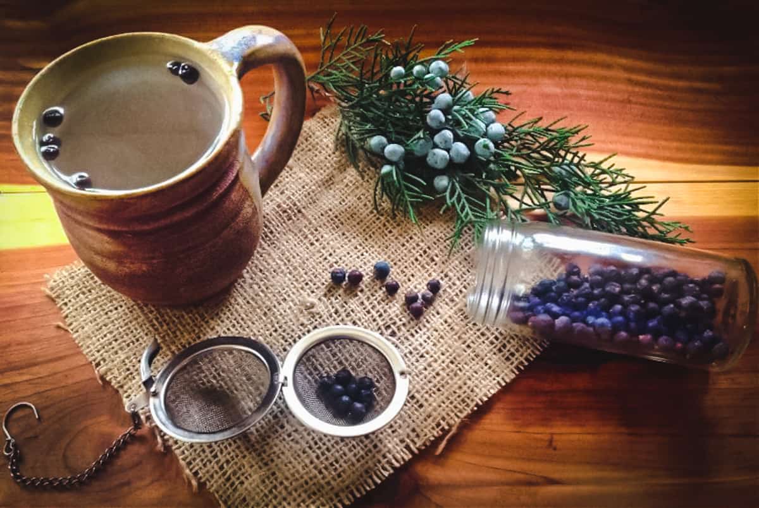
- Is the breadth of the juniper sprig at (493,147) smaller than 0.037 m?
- No
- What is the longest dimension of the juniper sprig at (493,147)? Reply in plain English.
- The object referred to as the juniper sprig at (493,147) is roughly 0.180 m long.
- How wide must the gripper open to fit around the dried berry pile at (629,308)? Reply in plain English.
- To fit around the dried berry pile at (629,308), the fingers should spread 0.030 m.
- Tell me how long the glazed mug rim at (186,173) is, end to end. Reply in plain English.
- The true length of the glazed mug rim at (186,173), not its pixel size, is 0.080 m.
